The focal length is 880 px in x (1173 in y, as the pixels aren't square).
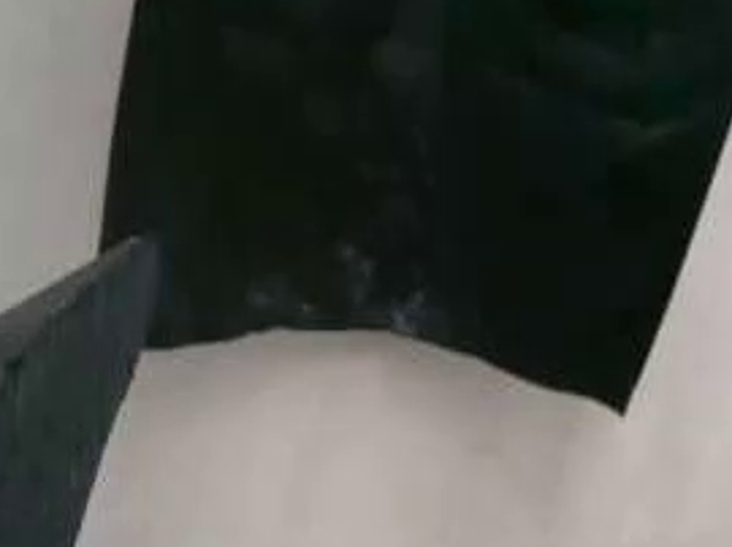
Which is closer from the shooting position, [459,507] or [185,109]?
[185,109]

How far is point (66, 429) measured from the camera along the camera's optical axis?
10.4 cm

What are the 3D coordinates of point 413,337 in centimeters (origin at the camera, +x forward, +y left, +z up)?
(49.9, -2.8, -2.7)

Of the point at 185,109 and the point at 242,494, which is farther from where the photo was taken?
the point at 242,494

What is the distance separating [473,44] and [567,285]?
0.386 feet

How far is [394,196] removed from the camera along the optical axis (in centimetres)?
45.3

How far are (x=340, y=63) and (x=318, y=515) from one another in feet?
0.758

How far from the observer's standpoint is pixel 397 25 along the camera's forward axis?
0.424 m

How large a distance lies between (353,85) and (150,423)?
0.186m

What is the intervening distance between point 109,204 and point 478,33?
187 millimetres

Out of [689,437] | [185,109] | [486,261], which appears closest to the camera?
[185,109]

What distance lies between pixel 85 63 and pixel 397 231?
0.538 feet

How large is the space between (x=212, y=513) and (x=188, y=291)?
150 mm

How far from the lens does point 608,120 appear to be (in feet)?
1.469

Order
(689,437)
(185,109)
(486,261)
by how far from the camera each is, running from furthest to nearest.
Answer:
(689,437) → (486,261) → (185,109)

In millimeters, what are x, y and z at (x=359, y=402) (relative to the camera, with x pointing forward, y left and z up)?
(524, 2, -57)

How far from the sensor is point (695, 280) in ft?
1.852

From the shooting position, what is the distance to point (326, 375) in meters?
0.511

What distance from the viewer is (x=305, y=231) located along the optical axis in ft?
1.437

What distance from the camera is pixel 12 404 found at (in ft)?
0.302

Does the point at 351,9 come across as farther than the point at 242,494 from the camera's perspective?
No

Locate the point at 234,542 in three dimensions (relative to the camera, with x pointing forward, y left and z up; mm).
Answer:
(533, 77, -121)

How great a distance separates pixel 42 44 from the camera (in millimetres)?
408
